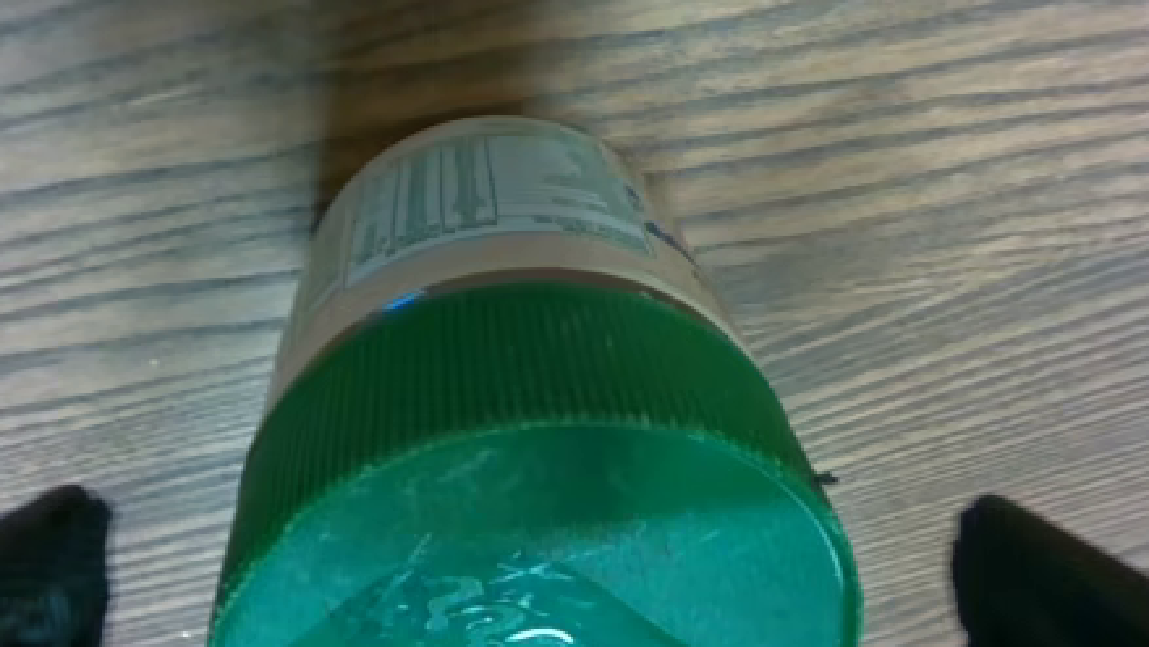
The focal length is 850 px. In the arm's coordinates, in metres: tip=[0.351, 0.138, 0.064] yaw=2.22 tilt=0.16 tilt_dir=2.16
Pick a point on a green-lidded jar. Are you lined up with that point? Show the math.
Green-lidded jar: at (540, 527)
Where the gripper would land: (550, 537)
Offset right in the image: about -0.003 m
Offset up in the image: about 0.016 m
Image right, in the arm's axes = (cos(yaw), sin(yaw)) = (cos(2.22), sin(2.22)) = (-0.605, 0.797)
Image up, in the arm's axes = (-sin(yaw), cos(yaw)) = (-0.797, -0.605)
Move = offset right * image right + offset up * image up = -0.003 * (-0.605, 0.797) + 0.016 * (-0.797, -0.605) = (-0.011, -0.012) m
New position = tip + move = (0.351, 0.138) + (-0.011, -0.012) = (0.340, 0.126) m
Distance to move = sqrt((-0.011)^2 + (-0.012)^2) = 0.016 m
Lined up (within 0.02 m)? 0.016 < 0.02, so yes
